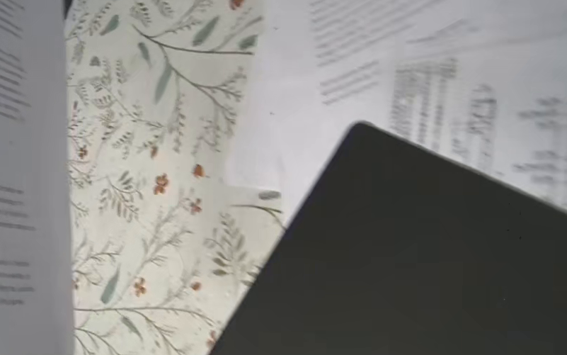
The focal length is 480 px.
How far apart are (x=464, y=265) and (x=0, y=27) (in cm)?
25.2

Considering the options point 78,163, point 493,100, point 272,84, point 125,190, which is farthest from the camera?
point 78,163

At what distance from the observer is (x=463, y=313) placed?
0.25m

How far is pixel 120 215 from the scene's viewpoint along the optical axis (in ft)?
1.28

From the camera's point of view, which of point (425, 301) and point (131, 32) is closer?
point (425, 301)

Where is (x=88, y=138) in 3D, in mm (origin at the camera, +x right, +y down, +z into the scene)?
(-196, -38, 450)

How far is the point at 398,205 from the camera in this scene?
27.6cm

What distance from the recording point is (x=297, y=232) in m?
0.30

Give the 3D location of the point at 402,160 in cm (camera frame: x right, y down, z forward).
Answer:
(5.8, -0.8, 28.2)

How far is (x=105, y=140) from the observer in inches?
17.14

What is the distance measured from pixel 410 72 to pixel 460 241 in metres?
0.09

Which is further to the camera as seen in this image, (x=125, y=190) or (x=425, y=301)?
(x=125, y=190)

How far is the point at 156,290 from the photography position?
34.6 centimetres

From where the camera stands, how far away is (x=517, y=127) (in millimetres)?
263

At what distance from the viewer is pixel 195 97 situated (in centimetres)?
38.4

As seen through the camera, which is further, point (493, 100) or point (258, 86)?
point (258, 86)

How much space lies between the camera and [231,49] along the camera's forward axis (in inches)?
14.93

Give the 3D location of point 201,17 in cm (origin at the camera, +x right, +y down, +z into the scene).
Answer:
(-7.2, -12.7, 40.9)

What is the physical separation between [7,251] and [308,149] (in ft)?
0.62

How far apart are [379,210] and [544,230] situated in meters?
0.07

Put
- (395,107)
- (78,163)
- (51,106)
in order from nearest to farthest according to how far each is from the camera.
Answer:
(51,106)
(395,107)
(78,163)

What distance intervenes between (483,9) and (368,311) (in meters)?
0.16

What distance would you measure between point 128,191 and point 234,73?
129 millimetres
